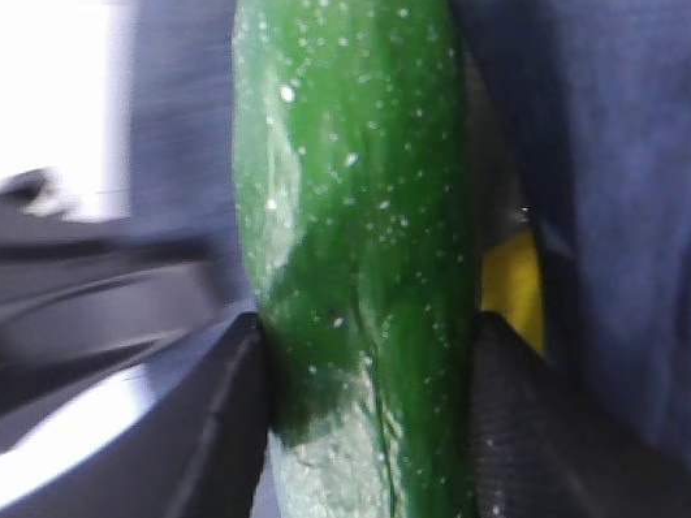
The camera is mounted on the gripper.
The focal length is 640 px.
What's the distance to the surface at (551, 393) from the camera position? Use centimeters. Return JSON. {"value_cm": 9}
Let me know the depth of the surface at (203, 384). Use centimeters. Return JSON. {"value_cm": 9}
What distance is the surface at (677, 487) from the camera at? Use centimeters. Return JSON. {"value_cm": 7}
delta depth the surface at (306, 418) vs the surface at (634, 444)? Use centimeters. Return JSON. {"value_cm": 3}
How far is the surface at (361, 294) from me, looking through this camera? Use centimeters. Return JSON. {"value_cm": 10}
